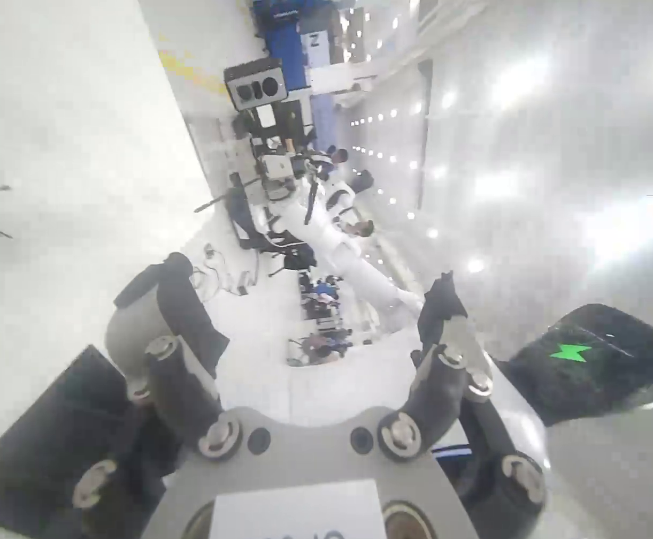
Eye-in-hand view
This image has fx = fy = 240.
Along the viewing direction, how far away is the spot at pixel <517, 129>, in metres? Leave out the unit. 3.553
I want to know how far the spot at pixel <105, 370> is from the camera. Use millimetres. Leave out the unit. 620
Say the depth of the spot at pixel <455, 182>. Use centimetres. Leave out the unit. 470.2
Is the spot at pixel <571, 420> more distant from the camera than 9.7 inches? Yes
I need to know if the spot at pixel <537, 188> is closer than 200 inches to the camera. Yes
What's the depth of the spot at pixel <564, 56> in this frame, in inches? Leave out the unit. 116.4
